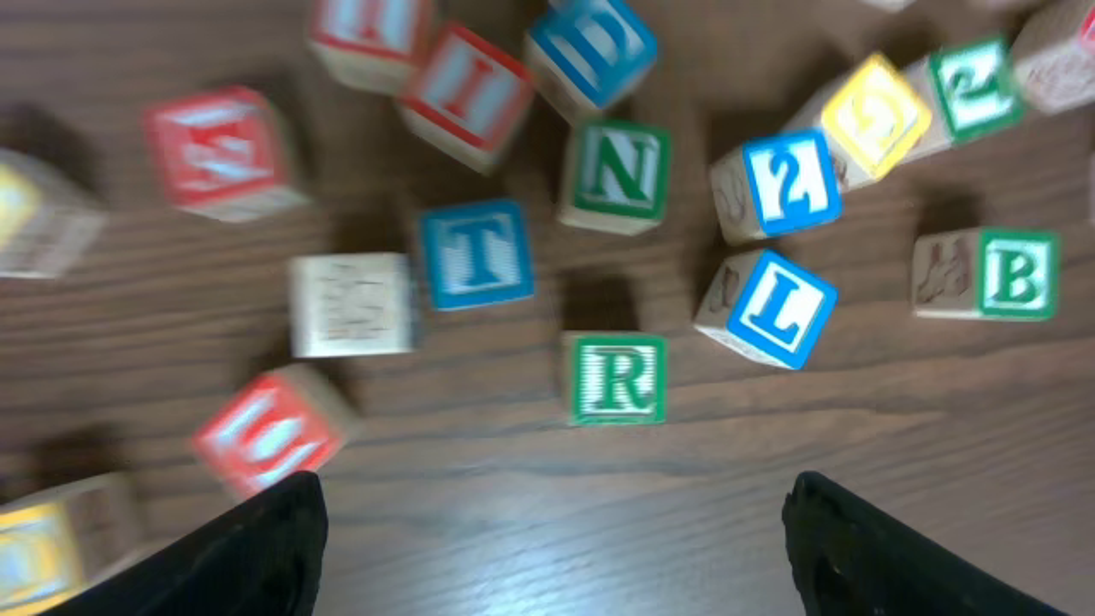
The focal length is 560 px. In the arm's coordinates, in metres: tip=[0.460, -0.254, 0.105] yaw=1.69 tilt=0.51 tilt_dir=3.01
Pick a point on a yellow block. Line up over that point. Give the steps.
Yellow block: at (876, 117)
Where the gripper would land: (508, 411)
Gap right in the picture ≈ 0.119 m
Gap up in the picture ≈ 0.102 m
Picture right, in the arm's axes = (cos(yaw), sin(yaw)) = (cos(1.69), sin(1.69)) = (-0.119, 0.993)
Picture up, in the arm's axes = (-sin(yaw), cos(yaw)) = (-0.993, -0.119)
Move = gap right * picture right + gap up * picture up = 0.119 * (-0.119, 0.993) + 0.102 * (-0.993, -0.119) = (-0.115, 0.106) m
New position = tip + move = (0.460, -0.254) + (-0.115, 0.106) = (0.345, -0.148) m
Distance to move = sqrt((-0.115)^2 + 0.106^2) = 0.156 m
Already lined up (within 0.02 m)? 0.156 >= 0.02, so no
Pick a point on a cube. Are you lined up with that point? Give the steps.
Cube: at (986, 274)
Where the gripper would land: (508, 411)
Gap right in the picture ≈ 0.161 m
Gap up in the picture ≈ 0.050 m
Picture right, in the arm's axes = (cos(yaw), sin(yaw)) = (cos(1.69), sin(1.69)) = (-0.119, 0.993)
Picture up, in the arm's axes = (-sin(yaw), cos(yaw)) = (-0.993, -0.119)
Move = gap right * picture right + gap up * picture up = 0.161 * (-0.119, 0.993) + 0.050 * (-0.993, -0.119) = (-0.069, 0.154) m
New position = tip + move = (0.460, -0.254) + (-0.069, 0.154) = (0.391, -0.100) m
Distance to move = sqrt((-0.069)^2 + 0.154^2) = 0.169 m
Lined up (within 0.02 m)? 0.169 >= 0.02, so no
